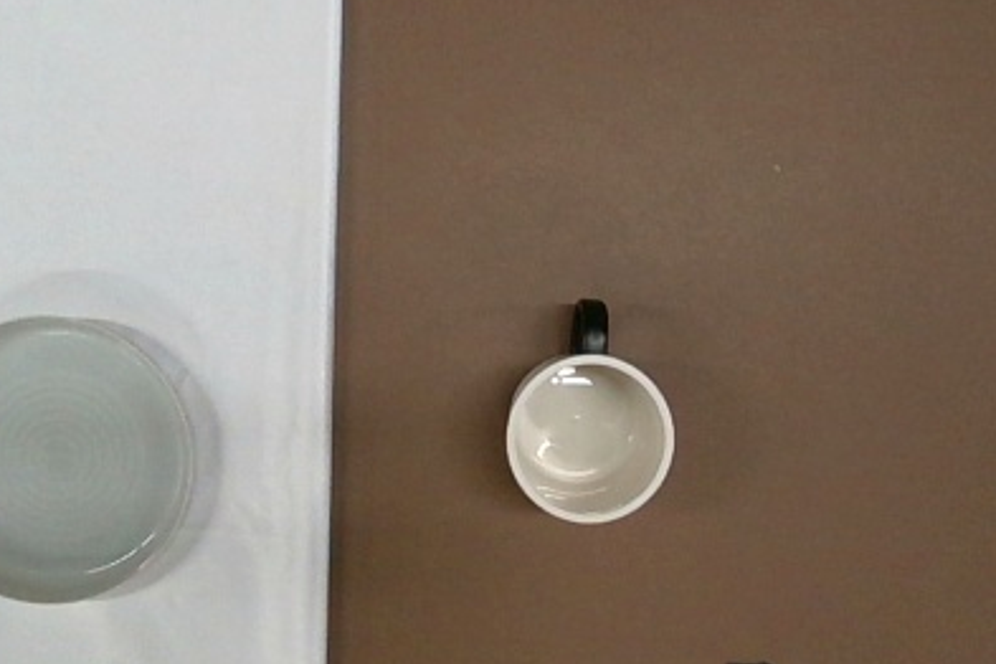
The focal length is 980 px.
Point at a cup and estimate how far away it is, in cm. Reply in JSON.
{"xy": [591, 424], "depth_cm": 63.0}
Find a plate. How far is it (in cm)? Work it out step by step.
Location: (46, 437)
Edge pixels: (48, 318), (48, 601)
Span in the image = 601 - 318 = 283 px
Physical span: about 18.2 cm
Depth = focal length * physical span / span in the image = 980 * 18.2 / 283 = 63.0 cm
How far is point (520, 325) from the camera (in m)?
0.634
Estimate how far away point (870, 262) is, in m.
0.633
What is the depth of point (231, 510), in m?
0.635
